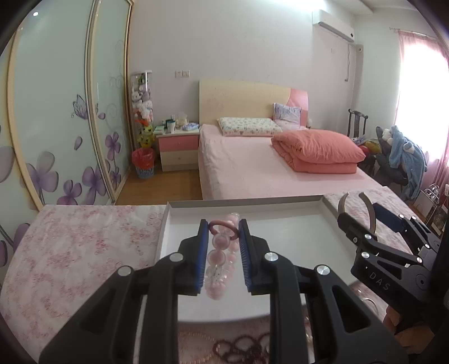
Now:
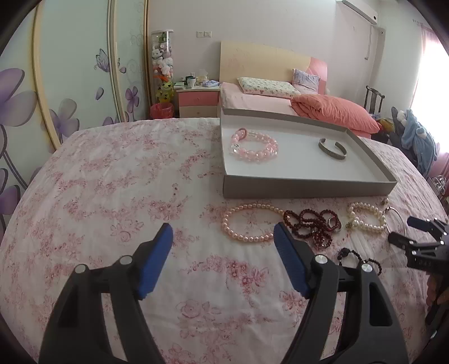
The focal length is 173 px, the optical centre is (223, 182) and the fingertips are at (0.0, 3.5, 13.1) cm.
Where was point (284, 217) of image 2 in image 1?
[214, 349]
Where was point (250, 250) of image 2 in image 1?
out of view
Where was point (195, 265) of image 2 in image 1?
out of view
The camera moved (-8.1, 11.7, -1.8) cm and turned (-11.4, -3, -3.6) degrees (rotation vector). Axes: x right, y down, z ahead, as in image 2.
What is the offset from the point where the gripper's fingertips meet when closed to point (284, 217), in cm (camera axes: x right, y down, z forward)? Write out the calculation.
Same point in image 1: (214, 349)
Lens distortion: too large to triangulate
Depth ≈ 17.5 cm
Right of the camera ≈ 6.6 cm
Down from the camera ≈ 3.8 cm
Offset = (right, down, depth) − fingertips = (6.6, 3.8, 17.5) − (0.0, 3.5, 13.1) = (6.6, 0.3, 4.4) cm
Between the fingers? no
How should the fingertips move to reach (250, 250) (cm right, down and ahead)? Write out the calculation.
Same point in image 1: out of view, so can't triangulate
Depth ≈ 15.5 cm
Right of the camera ≈ 2.5 cm
Down from the camera ≈ 6.5 cm
Offset = (right, down, depth) − fingertips = (2.5, 6.5, 15.5) − (0.0, 3.5, 13.1) = (2.5, 3.0, 2.4) cm
Between the fingers? no
